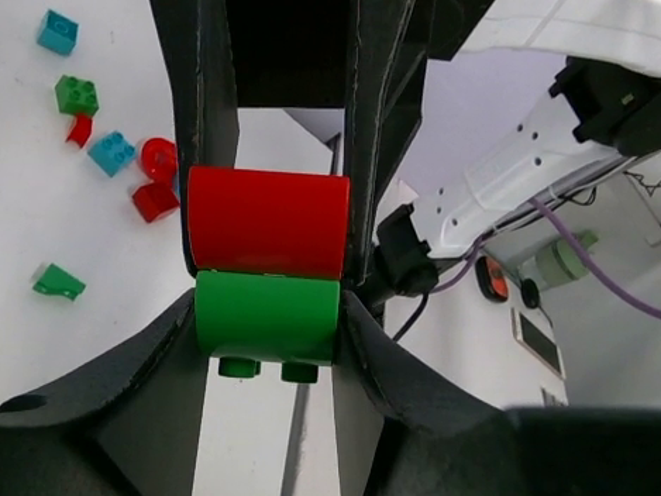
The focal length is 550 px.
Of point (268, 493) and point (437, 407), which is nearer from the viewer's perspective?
point (437, 407)

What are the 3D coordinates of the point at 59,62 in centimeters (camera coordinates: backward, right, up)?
(-52.1, -26.8, 18.4)

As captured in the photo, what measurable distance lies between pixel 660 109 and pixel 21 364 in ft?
1.57

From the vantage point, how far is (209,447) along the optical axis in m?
0.45

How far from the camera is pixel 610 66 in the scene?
1.341ft

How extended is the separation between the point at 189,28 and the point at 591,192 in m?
0.86

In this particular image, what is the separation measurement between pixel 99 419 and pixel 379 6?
10.3cm

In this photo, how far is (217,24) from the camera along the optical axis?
141 mm

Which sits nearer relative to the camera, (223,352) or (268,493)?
(223,352)

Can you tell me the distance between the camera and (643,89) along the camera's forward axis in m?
0.40

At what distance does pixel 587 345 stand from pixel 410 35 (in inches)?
49.40

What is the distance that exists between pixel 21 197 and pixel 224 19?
0.35 meters

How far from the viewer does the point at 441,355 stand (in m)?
0.79

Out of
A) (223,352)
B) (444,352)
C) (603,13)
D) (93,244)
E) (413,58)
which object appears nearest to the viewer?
(223,352)

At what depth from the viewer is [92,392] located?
7.7 cm

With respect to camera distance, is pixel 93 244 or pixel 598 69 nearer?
pixel 598 69

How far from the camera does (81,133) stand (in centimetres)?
48.6

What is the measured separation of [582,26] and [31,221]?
1.346 feet

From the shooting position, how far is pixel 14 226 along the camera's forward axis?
412 millimetres

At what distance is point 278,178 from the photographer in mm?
107

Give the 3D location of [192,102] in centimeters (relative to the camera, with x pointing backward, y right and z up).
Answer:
(-12.5, -3.2, 3.4)

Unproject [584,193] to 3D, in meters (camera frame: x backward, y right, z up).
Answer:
(-0.868, 0.387, 0.084)

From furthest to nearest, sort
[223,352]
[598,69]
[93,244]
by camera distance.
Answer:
[93,244]
[598,69]
[223,352]
